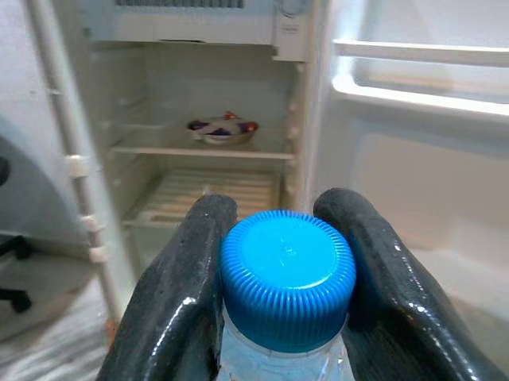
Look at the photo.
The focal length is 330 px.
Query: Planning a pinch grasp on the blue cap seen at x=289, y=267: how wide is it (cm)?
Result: 2.7 centimeters
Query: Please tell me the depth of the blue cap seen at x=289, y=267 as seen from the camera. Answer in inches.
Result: The camera is 2.6 inches from the blue cap seen at x=289, y=267.
